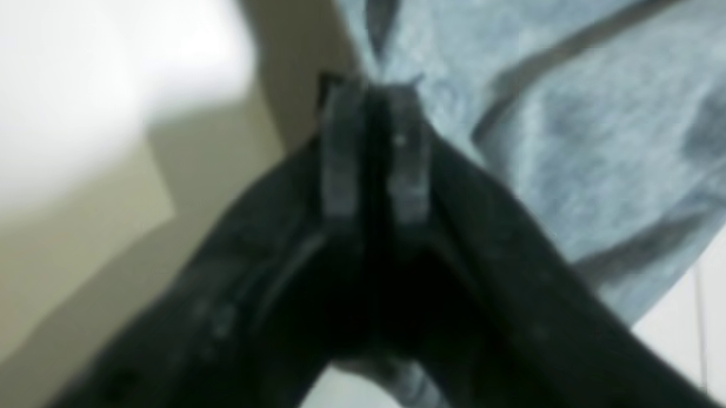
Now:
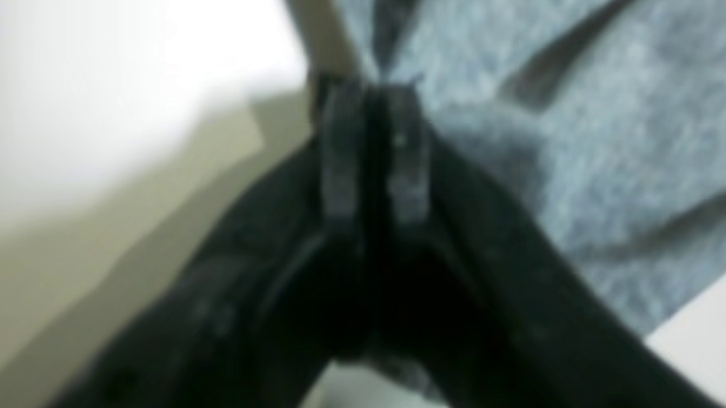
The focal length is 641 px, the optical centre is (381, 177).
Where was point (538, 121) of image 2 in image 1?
hidden
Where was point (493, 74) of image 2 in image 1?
hidden
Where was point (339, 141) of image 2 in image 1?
on the gripper
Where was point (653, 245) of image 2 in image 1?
hidden
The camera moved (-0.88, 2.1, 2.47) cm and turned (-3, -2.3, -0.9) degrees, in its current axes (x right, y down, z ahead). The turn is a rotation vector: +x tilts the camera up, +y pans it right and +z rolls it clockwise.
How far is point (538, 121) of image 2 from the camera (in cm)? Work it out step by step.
In image 1: hidden, so can't triangulate
Depth ≈ 13.1 cm
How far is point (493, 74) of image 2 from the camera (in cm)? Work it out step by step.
In image 1: hidden, so can't triangulate
Depth ≈ 12.9 cm
